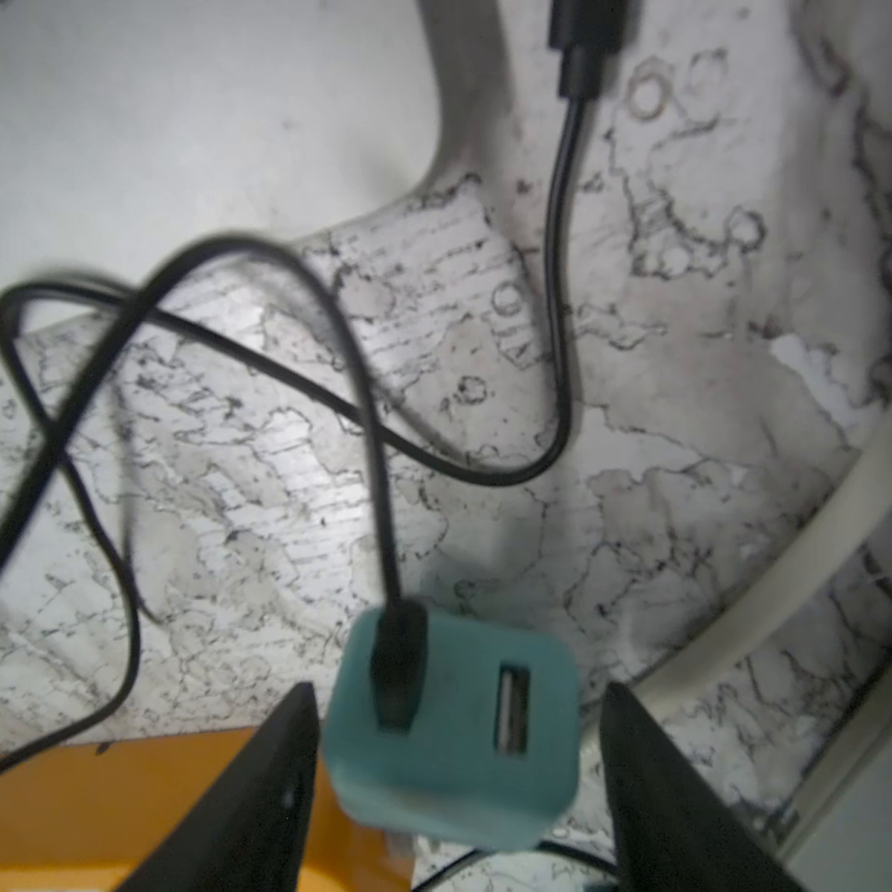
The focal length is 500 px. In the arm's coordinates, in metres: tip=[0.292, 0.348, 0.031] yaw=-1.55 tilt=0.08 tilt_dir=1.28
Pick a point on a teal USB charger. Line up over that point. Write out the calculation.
Teal USB charger: at (461, 774)
Going straight down, the gripper lands at: (465, 718)
Error right in the image ≈ 0.000 m
Error up in the image ≈ 0.003 m
Image right, in the arm's axes = (cos(yaw), sin(yaw)) = (cos(-1.55), sin(-1.55)) = (0.021, -1.000)
Image up, in the arm's axes = (-sin(yaw), cos(yaw)) = (1.000, 0.021)
Move = error right × image right + error up × image up = 0.000 × (0.021, -1.000) + 0.003 × (1.000, 0.021) = (0.003, 0.000) m
New position = tip + move = (0.292, 0.348) + (0.003, 0.000) = (0.295, 0.348) m
Distance to move = √(0.003² + 0.000²) = 0.003 m
Lined up before moving (within 0.02 m)? 0.003 < 0.02, so yes
